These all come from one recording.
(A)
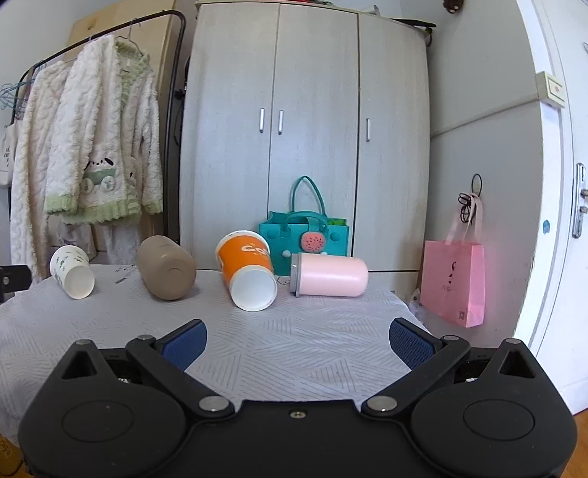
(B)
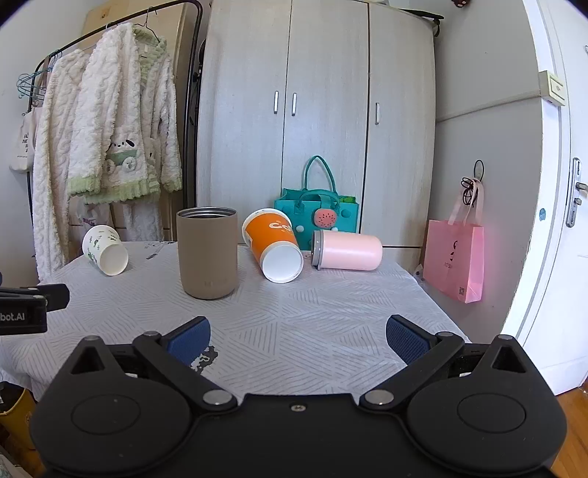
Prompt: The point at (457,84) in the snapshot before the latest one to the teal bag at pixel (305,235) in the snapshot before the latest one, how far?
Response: 35.5in

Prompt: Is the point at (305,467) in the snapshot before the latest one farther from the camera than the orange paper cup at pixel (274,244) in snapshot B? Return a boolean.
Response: False

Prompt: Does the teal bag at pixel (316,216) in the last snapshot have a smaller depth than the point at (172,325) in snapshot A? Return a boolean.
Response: False

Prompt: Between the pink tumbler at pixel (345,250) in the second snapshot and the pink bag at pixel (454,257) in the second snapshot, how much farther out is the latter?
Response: 18.1in

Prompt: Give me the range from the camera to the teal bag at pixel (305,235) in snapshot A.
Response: 35.9in

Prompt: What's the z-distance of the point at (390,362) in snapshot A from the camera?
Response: 9.7in

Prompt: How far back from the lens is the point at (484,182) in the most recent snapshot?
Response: 31.1in

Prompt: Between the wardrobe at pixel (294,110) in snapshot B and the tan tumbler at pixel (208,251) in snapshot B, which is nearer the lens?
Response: The tan tumbler

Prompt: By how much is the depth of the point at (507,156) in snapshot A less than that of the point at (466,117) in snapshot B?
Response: 7.9in

